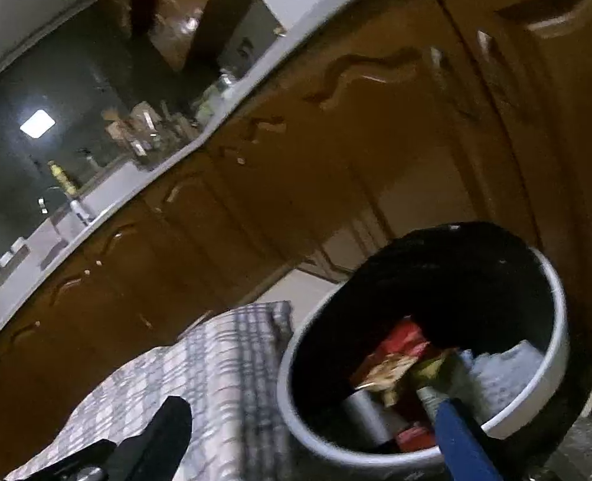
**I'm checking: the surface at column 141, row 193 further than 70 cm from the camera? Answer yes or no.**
Yes

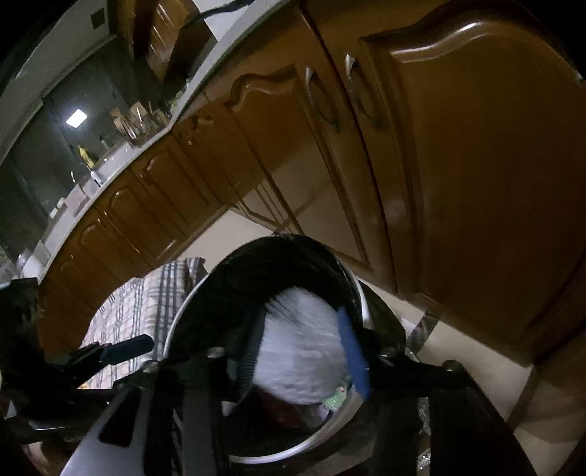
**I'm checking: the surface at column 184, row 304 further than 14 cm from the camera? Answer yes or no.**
Yes

